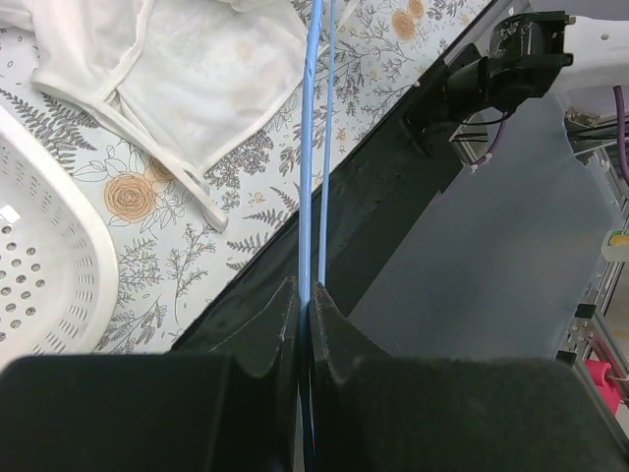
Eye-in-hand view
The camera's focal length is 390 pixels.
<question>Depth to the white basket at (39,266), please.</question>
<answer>Around 0.282 m.</answer>
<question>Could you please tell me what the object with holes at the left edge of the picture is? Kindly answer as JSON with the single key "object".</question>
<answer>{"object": "white plastic basket"}</answer>
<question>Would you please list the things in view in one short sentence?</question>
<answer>In view are a white cloth item, a white perforated basket, a surface with a floral pattern, dark gripper fingers, a blue strip down the middle, and another robot arm with a black gripper.</answer>
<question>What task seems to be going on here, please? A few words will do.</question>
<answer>Handling laundry, perhaps folding or sorting</answer>
